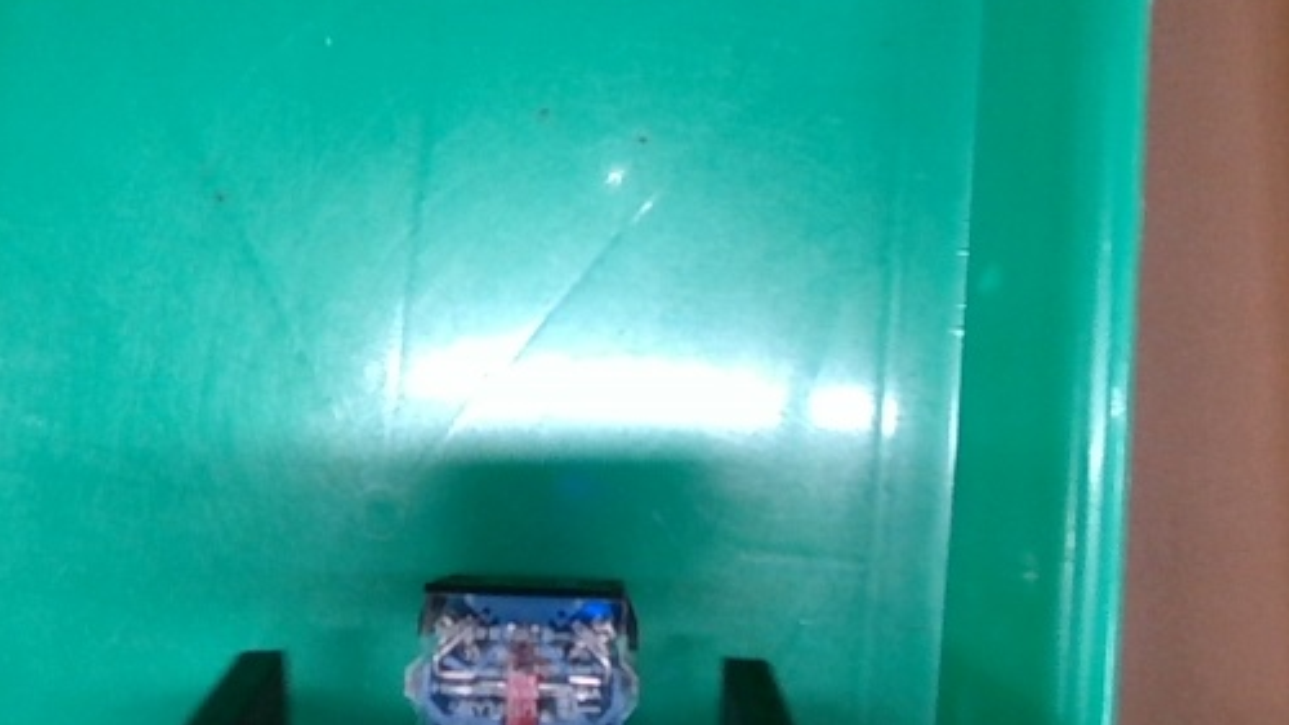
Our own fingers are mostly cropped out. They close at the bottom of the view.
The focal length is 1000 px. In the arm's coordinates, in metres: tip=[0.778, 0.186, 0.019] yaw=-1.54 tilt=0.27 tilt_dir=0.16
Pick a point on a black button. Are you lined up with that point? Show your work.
Black button: pixel (519, 713)
Going straight down, the gripper lands at: (510, 703)
Gap right in the image ≈ 0.002 m
Gap up in the image ≈ 0.000 m
Image right, in the arm's axes = (cos(yaw), sin(yaw)) = (cos(-1.54), sin(-1.54)) = (0.031, -1.000)
Image up, in the arm's axes = (-sin(yaw), cos(yaw)) = (1.000, 0.031)
Move = gap right × image right + gap up × image up = 0.002 × (0.031, -1.000) + 0.000 × (1.000, 0.031) = (0.000, -0.002) m
New position = tip + move = (0.778, 0.186) + (0.000, -0.002) = (0.778, 0.184) m
Length of the move = √(0.000² + (-0.002)²) = 0.002 m
Lined up (within 0.02 m)? 0.002 < 0.02, so yes
